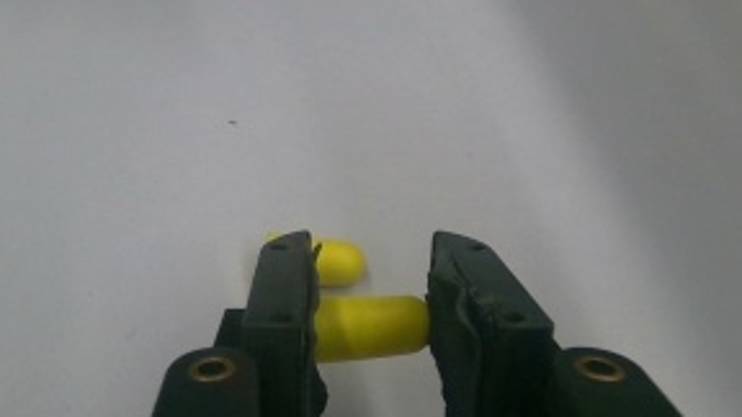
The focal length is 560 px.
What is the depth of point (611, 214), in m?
0.160
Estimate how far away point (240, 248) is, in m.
0.144
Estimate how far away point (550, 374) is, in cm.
7.1
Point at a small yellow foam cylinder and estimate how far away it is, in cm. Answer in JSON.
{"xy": [367, 325], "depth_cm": 9.6}
